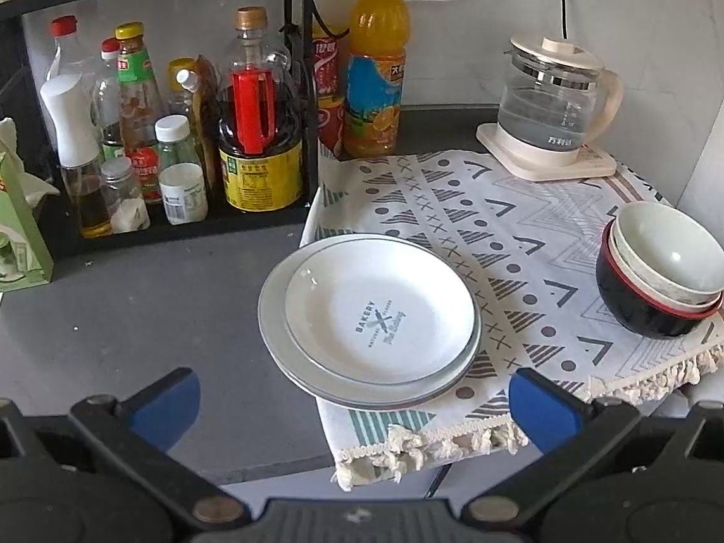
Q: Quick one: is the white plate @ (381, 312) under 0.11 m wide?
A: No
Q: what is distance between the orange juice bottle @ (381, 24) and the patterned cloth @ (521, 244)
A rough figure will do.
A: 0.34 m
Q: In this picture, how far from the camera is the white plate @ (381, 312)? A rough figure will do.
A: 0.46 m
